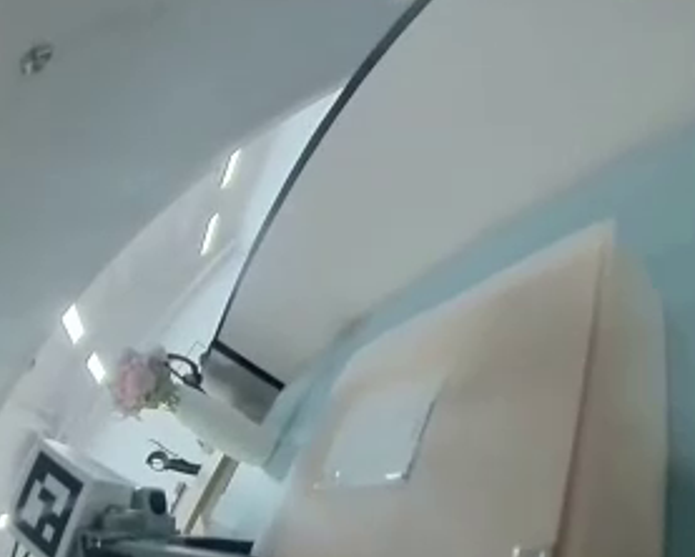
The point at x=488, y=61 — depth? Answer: Approximately 36.4 cm.
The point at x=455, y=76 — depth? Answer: Approximately 39.3 cm.
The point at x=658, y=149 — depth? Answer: Approximately 28.6 cm.
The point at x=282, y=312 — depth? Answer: Approximately 90.9 cm.
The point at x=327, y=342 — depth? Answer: Approximately 90.1 cm.
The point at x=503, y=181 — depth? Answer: Approximately 43.1 cm.
